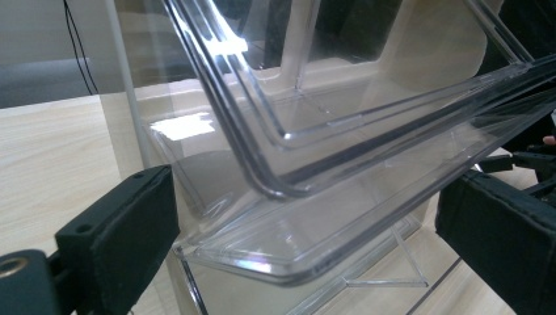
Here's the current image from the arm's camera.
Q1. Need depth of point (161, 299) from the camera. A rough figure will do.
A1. That's 8 in.

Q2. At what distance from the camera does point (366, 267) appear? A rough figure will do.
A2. About 10 in from the camera.

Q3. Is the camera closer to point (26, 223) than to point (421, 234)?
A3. yes

